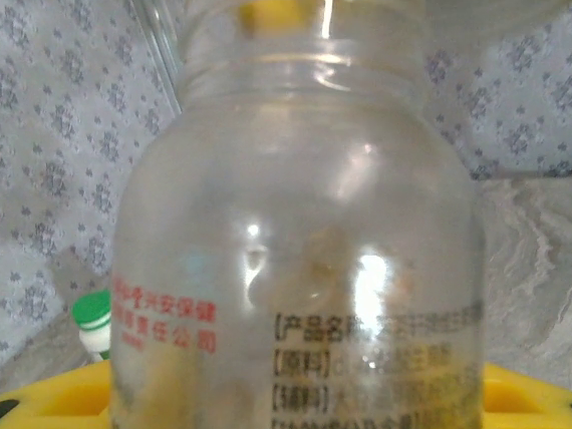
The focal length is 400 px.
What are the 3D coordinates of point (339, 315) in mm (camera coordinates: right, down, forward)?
(6, 12, 47)

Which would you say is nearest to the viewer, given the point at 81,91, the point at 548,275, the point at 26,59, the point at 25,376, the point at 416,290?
the point at 416,290

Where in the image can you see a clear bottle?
(300, 227)

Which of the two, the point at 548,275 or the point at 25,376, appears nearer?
the point at 548,275

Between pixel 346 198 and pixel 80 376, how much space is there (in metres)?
0.060

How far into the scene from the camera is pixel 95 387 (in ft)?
0.230

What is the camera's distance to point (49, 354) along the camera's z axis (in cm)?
48.0

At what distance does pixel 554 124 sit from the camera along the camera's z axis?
0.590 m

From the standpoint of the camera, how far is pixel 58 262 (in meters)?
0.561

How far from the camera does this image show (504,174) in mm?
656

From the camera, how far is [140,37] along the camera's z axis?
71.6 cm

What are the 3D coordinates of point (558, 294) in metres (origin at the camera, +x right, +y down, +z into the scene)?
(0.266, 0.078, 0.381)

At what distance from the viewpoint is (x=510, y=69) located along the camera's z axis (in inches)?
22.53

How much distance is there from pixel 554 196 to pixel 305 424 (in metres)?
0.597

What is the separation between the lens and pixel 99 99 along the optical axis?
24.93 inches

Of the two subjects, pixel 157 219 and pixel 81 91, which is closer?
pixel 157 219

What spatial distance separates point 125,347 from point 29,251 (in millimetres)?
571

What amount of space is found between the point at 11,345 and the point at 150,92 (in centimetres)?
47.1
